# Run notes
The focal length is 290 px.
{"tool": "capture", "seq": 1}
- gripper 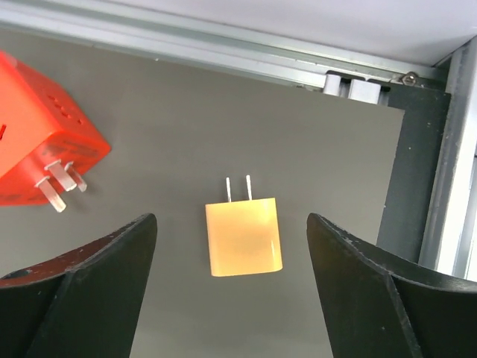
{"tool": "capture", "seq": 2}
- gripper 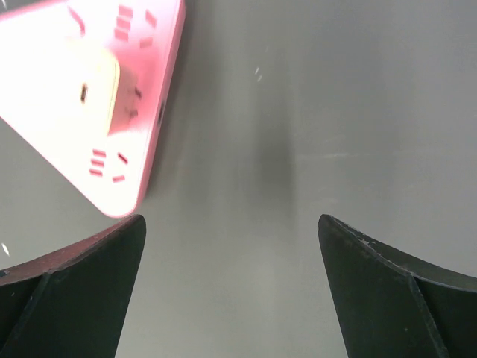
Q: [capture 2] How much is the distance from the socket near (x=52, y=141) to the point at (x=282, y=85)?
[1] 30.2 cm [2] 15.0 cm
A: 2
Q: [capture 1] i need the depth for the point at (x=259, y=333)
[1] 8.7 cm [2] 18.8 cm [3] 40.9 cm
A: 2
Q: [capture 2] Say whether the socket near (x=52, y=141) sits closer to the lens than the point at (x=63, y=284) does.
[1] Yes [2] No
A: 2
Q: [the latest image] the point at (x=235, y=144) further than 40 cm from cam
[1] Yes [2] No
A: 2
